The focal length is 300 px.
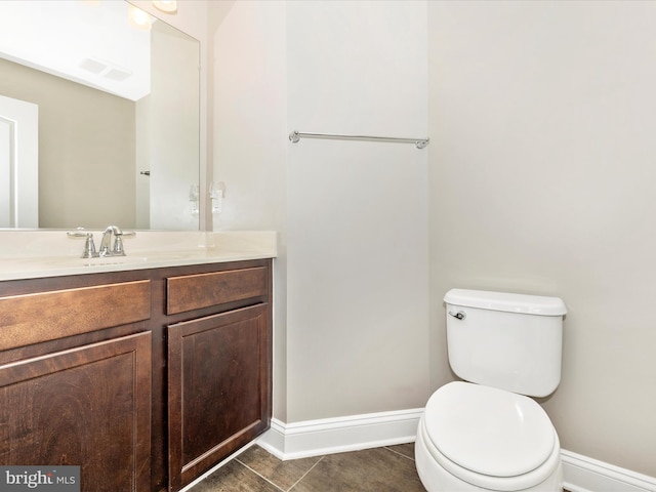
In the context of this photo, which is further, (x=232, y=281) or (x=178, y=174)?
(x=178, y=174)

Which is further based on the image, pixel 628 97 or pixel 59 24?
pixel 59 24

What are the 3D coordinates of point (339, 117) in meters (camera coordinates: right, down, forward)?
(0.05, -0.60, 1.41)

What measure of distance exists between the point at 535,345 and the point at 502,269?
0.34m

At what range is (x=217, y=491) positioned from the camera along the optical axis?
118 cm

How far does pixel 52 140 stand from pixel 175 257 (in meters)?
0.75

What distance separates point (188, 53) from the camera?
174 cm

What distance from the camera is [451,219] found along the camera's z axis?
1.47 meters

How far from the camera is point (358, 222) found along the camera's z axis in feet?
4.68

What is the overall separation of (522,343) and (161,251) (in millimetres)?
1692

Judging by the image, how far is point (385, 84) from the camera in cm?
146

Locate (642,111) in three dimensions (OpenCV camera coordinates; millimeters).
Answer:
(1112, -477, 1072)

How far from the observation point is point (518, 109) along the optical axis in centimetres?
131

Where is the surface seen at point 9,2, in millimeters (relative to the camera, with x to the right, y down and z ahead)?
(-1251, -957, 1190)

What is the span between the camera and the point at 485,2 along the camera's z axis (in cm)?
138

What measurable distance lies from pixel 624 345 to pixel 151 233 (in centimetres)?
209

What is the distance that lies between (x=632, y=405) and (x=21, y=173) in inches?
97.3

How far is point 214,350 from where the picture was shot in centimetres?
117

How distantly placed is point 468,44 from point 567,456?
1812 mm

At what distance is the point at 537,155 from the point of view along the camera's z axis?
126 cm

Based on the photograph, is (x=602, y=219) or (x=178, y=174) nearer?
(x=602, y=219)
